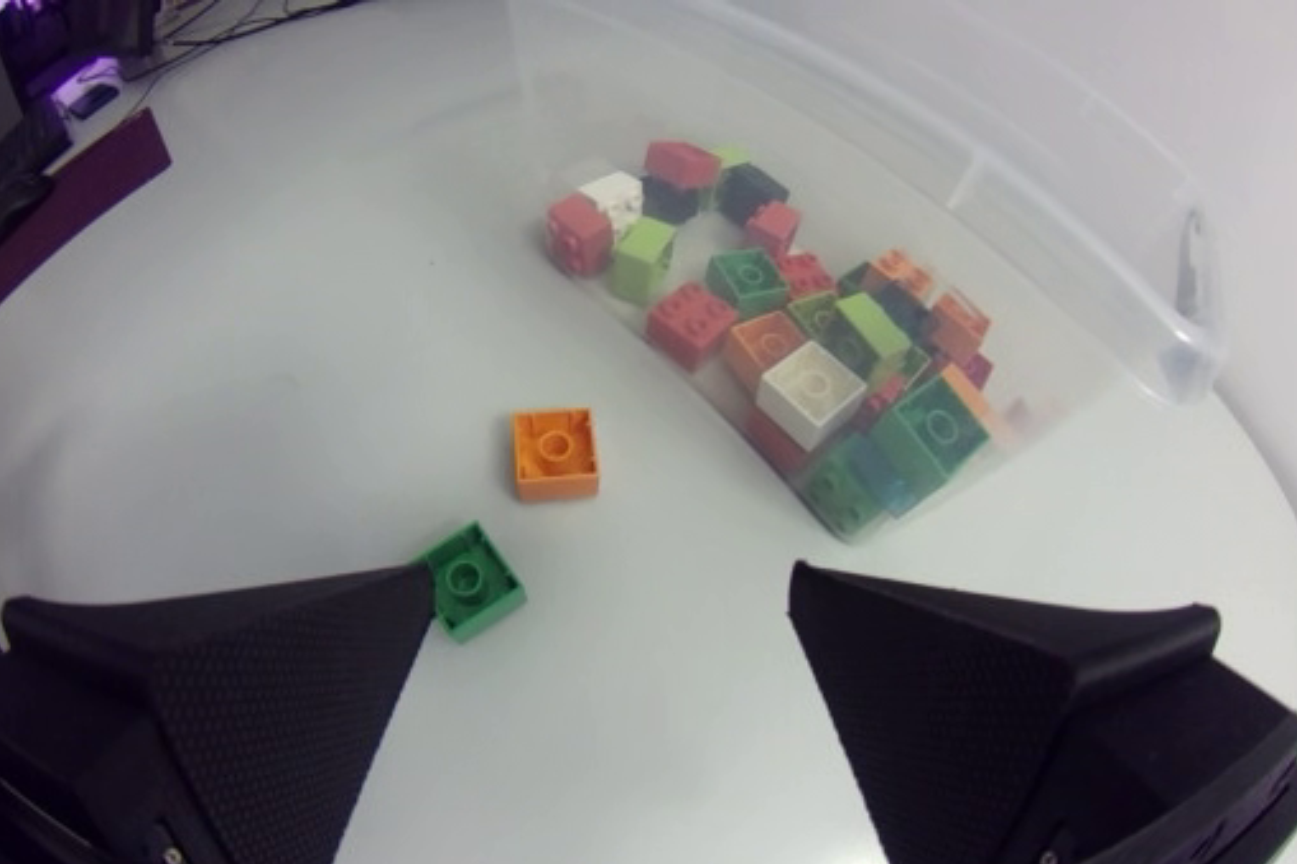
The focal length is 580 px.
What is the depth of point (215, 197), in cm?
34.2
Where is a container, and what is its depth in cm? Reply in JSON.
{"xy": [1028, 156], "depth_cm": 19.7}
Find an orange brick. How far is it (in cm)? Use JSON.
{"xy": [554, 452], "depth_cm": 23.5}
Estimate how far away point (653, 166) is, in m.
0.188
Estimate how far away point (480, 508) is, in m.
0.233
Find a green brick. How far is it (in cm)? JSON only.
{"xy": [472, 584], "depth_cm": 20.5}
